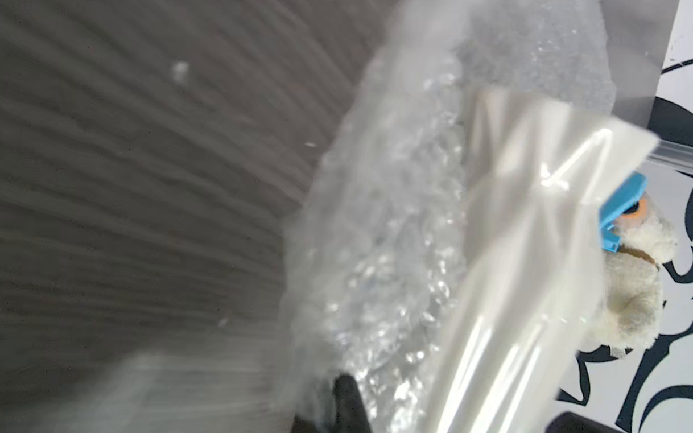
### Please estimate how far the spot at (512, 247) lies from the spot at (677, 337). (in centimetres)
Best guess: 83.5 cm.

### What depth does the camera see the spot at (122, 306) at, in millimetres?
The camera is 70 mm from the spot at (122, 306).

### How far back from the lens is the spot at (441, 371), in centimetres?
Around 11.2 cm.

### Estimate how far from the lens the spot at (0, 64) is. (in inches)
It's about 1.7 in away.

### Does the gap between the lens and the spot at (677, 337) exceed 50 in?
No.

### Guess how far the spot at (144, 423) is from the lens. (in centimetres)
About 8.5 cm from the camera.

